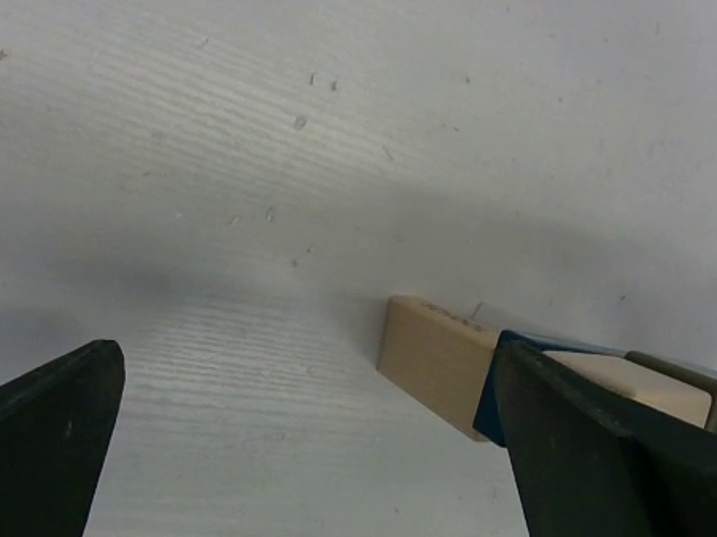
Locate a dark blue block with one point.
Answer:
(490, 417)

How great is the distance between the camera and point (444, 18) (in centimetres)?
22.0

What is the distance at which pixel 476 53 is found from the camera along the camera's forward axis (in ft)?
0.751

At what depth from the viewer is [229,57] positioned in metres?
0.191

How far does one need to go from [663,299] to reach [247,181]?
0.220m

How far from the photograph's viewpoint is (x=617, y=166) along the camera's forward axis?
27.5 cm

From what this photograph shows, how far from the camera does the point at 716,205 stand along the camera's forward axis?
313 mm

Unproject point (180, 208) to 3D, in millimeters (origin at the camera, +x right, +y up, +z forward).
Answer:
(-56, 19, 193)

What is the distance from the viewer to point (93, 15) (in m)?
0.173

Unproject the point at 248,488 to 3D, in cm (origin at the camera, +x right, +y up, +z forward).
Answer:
(-4.0, -8.1, 22.4)

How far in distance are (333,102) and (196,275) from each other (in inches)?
2.88

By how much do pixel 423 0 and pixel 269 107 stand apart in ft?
0.220

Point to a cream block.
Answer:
(620, 382)

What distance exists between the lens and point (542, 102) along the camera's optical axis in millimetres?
248

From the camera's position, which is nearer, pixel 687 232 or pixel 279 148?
pixel 279 148

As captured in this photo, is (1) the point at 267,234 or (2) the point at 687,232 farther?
(2) the point at 687,232

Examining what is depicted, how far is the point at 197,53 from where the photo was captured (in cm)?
18.7

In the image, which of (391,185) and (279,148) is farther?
(391,185)

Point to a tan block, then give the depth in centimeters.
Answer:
(441, 350), 20.5 centimeters

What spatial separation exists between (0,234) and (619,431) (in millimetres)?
166
